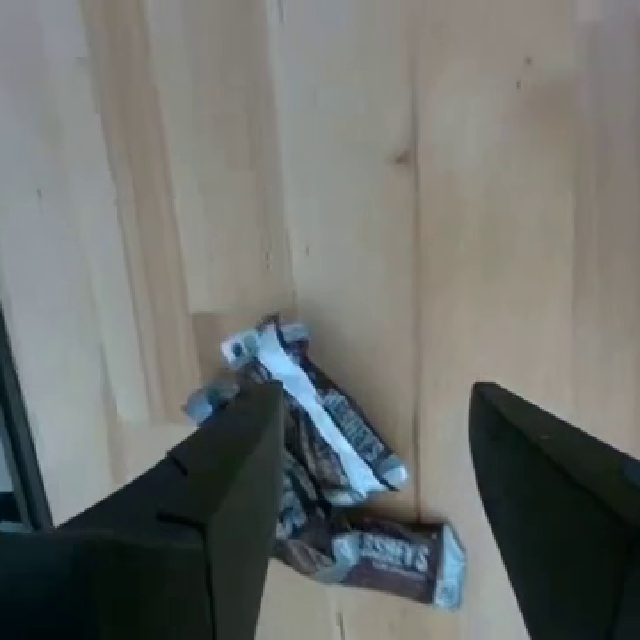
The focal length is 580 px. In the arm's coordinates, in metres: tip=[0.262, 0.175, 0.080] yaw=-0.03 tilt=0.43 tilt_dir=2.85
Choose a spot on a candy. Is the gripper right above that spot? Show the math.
Candy: pixel (324, 443)
Going straight down, the gripper lands at: (475, 316)
Gap right in the image ≈ -0.043 m
Gap up in the image ≈ -0.043 m
Image right, in the arm's axes = (cos(yaw), sin(yaw)) = (cos(-0.03), sin(-0.03)) = (1.000, -0.030)
Image up, in the arm's axes = (-sin(yaw), cos(yaw)) = (0.030, 1.000)
Move = gap right × image right + gap up × image up = -0.043 × (1.000, -0.030) + (-0.043) × (0.030, 1.000) = (-0.044, -0.042) m
Goal = tip + move = (0.262, 0.175) + (-0.044, -0.042) = (0.218, 0.133) m
Length of the move = √((-0.044)² + (-0.042)²) = 0.061 m
Lined up (within 0.02 m)? 0.061 ≥ 0.02, so no
